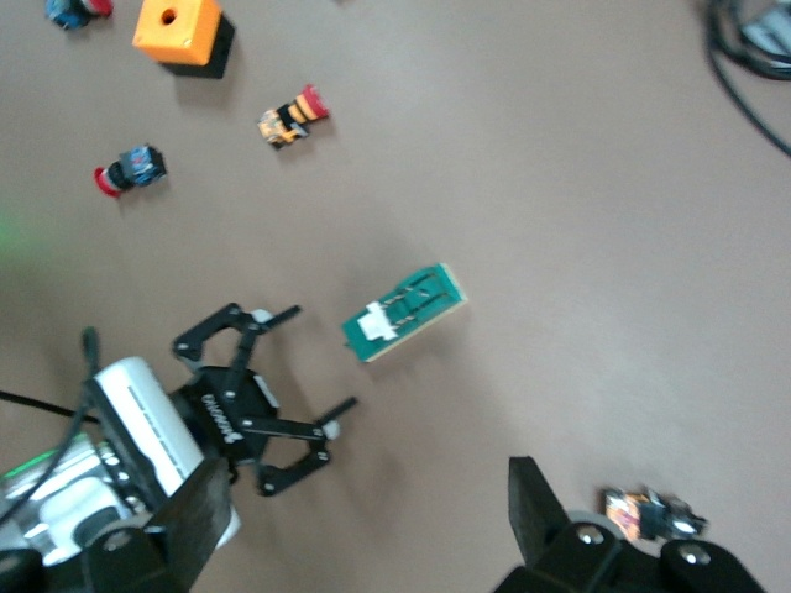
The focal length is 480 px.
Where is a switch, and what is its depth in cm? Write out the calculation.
Pixel: (406, 313)
Opposite edges: (348, 345), (454, 278)
Size in the image = √((454 − 348)² + (345 − 278)²) = 125 px
Actual size ≈ 12.4 cm
Distance = focal length × actual size / size in the image = 480 × 12.4 / 125 = 47.6 cm
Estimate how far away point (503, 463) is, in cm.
45.3
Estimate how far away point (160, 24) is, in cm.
53.8
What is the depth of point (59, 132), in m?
0.641
